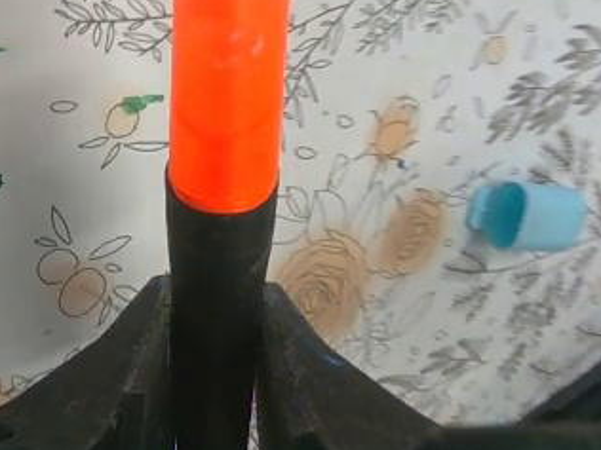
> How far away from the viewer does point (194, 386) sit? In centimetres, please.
About 12.2 cm
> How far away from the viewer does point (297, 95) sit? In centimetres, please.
About 19.6 cm
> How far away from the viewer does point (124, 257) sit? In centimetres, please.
About 17.7 cm
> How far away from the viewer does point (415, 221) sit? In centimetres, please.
About 24.5 cm
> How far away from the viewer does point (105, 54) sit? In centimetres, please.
About 15.7 cm
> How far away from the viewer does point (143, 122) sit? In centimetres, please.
About 16.9 cm
